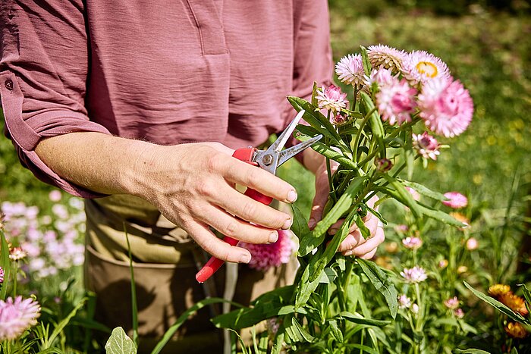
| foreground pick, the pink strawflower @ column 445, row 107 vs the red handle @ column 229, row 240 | the pink strawflower |
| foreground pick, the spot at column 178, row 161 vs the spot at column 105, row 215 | the spot at column 178, row 161 |
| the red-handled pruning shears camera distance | 74.3 centimeters |
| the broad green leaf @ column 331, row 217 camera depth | 68.4 centimeters |
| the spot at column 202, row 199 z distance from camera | 71.9 centimeters |
